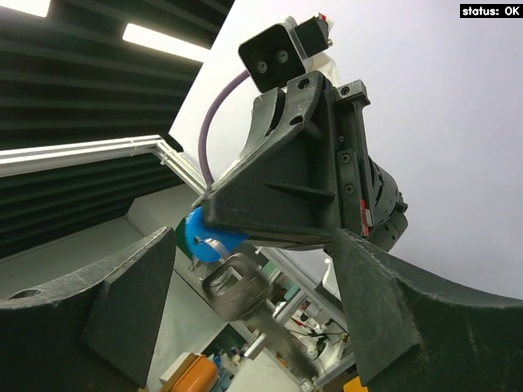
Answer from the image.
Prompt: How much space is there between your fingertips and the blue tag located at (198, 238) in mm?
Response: about 33 millimeters

